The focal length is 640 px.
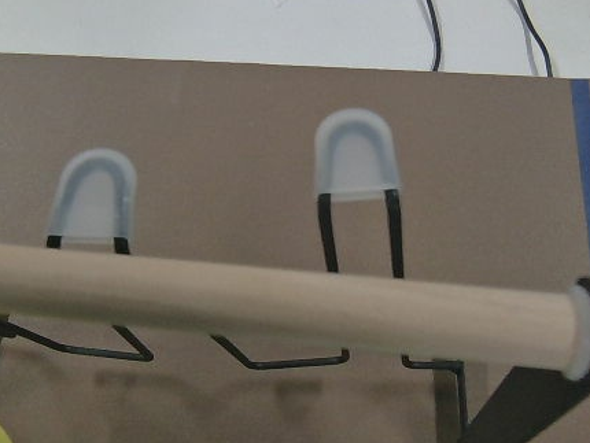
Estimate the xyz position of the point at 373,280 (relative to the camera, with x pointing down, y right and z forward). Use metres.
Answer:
(0.011, 0.015, 0.120)

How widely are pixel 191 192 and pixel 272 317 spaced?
23.7 centimetres

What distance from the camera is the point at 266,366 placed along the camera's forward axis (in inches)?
11.44

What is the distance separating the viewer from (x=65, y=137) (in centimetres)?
37.0

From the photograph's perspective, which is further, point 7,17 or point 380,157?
point 7,17

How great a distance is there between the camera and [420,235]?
1.061 ft

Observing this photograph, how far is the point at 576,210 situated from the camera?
32.4cm

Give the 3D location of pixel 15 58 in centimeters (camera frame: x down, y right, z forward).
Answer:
(-10.3, -17.5, 40.3)

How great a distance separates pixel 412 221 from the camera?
0.327 metres

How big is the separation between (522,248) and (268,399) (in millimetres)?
145

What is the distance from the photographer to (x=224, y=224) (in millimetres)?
334

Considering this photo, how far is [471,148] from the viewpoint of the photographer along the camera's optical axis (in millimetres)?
347

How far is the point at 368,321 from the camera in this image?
0.376 ft

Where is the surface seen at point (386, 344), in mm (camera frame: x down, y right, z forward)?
(23, 17, 116)

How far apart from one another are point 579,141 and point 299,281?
27.7 cm

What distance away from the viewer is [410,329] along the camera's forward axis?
4.50 inches

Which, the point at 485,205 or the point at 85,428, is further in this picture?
the point at 485,205

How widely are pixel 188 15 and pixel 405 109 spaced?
0.904ft

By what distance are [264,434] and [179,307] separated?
0.175m

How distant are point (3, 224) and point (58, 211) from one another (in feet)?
0.702

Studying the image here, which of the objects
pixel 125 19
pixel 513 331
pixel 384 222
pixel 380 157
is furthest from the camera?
pixel 125 19

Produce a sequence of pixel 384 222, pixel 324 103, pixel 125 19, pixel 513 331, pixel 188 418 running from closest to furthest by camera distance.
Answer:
pixel 513 331 < pixel 188 418 < pixel 384 222 < pixel 324 103 < pixel 125 19

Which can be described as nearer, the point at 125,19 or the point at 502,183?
the point at 502,183
